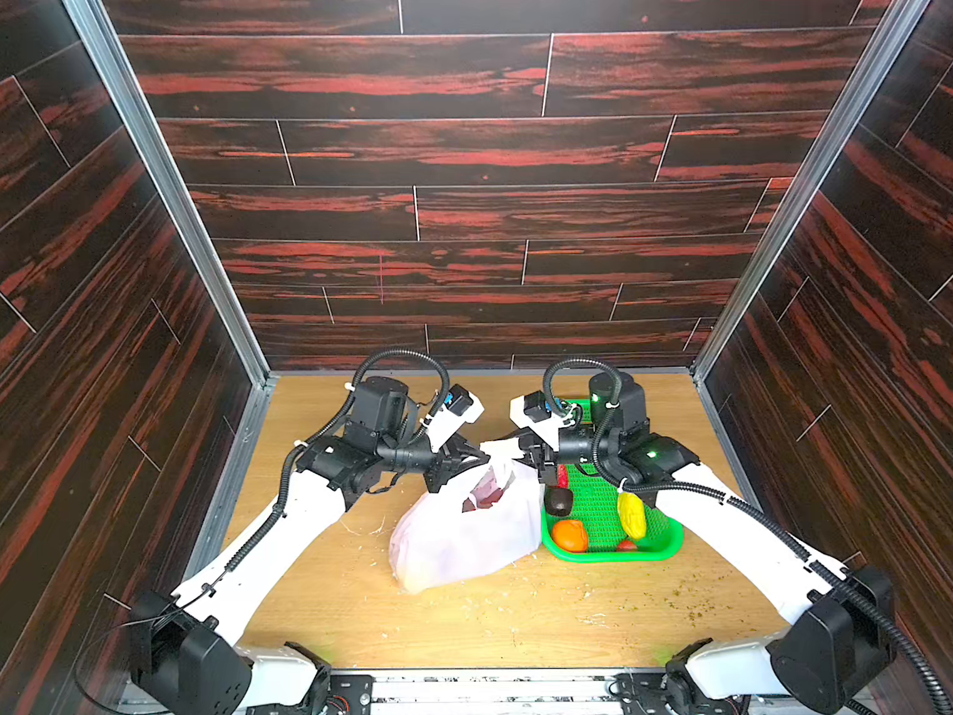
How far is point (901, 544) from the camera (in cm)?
69.0
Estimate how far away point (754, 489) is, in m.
1.052
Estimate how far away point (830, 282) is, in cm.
81.6
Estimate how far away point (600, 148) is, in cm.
81.3
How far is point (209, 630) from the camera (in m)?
0.402
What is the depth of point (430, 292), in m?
1.052
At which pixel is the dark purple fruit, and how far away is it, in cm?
(558, 502), 92.6 cm
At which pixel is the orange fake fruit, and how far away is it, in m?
(570, 535), 0.867 m
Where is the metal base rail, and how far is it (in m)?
(435, 710), 0.755 m
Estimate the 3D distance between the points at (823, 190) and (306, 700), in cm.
122.5
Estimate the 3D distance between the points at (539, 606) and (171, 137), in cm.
107.5
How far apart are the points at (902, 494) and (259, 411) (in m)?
1.280
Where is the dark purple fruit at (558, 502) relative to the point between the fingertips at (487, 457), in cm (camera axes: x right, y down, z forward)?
15.7, 11.0, 22.4
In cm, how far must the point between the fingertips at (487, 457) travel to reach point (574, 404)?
16.7
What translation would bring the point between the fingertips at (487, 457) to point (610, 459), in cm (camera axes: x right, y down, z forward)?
15.2, -0.7, -10.7
